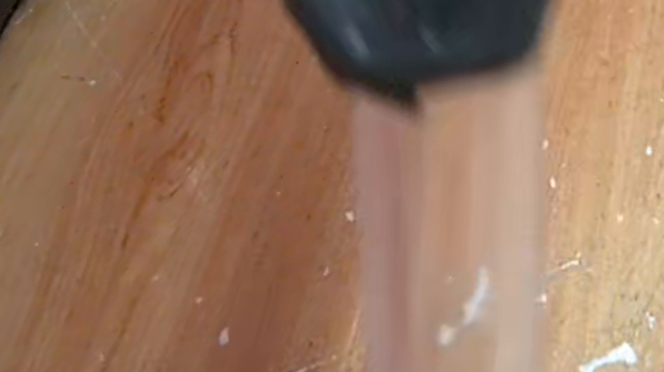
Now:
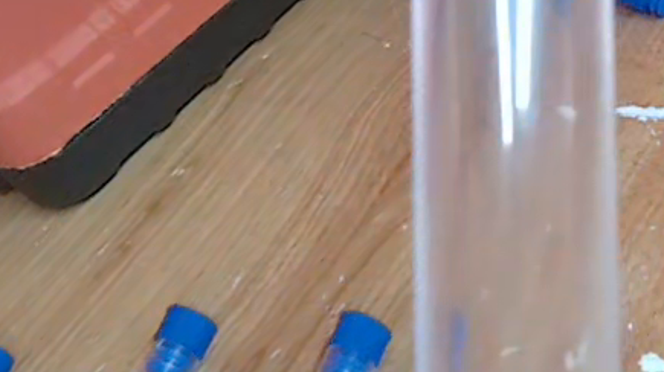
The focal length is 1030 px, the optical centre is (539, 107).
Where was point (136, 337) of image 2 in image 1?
out of view
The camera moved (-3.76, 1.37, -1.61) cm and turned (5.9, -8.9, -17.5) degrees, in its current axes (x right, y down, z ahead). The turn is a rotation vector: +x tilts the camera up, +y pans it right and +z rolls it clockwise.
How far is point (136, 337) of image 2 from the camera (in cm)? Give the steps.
Same point in image 1: out of view, so can't triangulate
Depth by eye ~ 33.0 cm
